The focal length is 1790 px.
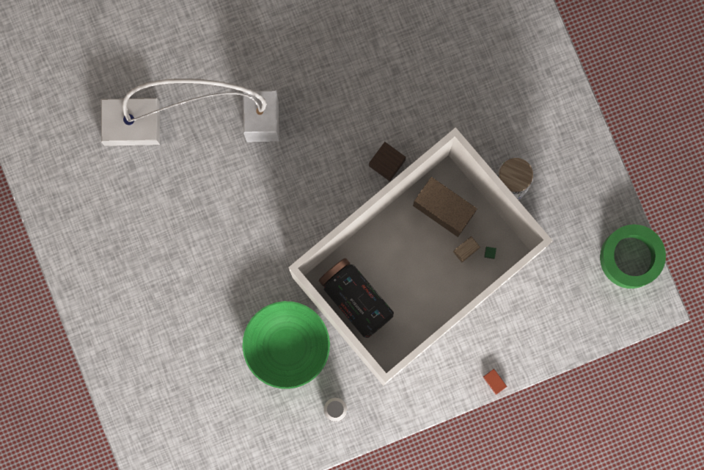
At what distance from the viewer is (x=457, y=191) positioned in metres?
3.335

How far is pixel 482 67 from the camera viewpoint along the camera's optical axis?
11.032 ft

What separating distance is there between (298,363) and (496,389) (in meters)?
0.366

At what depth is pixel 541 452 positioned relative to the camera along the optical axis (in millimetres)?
3918

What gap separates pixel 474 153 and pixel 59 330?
4.069ft

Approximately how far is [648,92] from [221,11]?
3.640ft

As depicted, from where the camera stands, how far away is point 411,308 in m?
3.312

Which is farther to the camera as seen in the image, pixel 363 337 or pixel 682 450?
pixel 682 450

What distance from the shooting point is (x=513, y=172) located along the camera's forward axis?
3.207m

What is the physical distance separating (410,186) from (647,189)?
848 mm

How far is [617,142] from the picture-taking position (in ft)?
13.093

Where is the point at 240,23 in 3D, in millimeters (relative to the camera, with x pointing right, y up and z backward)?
(-210, 396, -3371)

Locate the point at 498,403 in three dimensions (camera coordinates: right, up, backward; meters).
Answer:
(0.321, -0.369, -3.929)

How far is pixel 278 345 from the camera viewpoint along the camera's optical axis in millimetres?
3303

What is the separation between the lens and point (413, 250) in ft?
10.902

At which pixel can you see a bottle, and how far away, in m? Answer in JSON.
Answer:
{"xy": [335, 409], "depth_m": 3.194}

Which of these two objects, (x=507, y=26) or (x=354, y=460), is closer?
(x=507, y=26)
